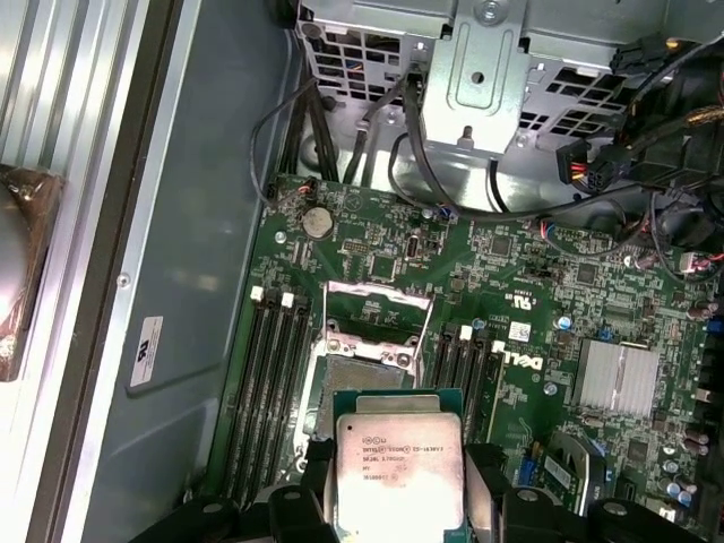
3D dist the cpu cover at [380, 304] to the spot at [574, 147]: 151 millimetres.
the cpu cover at [380, 304] camera range: 299 millimetres.
the spot at [574, 147]/the spot at [213, 144] farther from lens: The spot at [574, 147].
depth at the spot at [195, 417]: 272 millimetres.
dist the spot at [295, 218] to the spot at [699, 434]: 296 millimetres.
the spot at [403, 169] depth: 317 millimetres.
